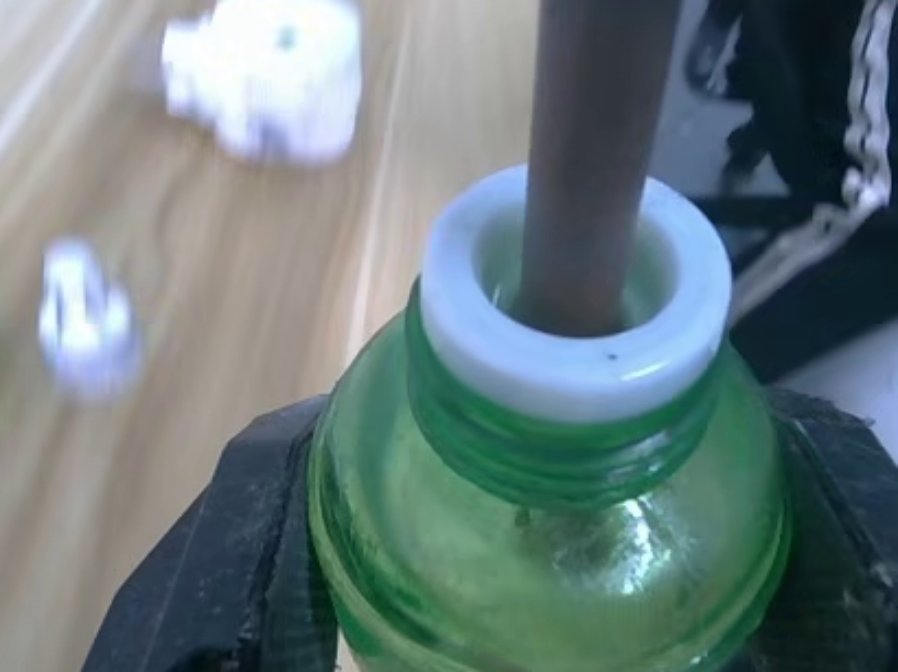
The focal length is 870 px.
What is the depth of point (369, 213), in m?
0.315
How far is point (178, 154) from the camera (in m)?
0.323
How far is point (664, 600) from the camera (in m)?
0.066
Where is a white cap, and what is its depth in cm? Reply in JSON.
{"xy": [90, 338], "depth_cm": 24.0}
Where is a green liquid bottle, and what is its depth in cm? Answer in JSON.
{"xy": [553, 528], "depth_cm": 6.5}
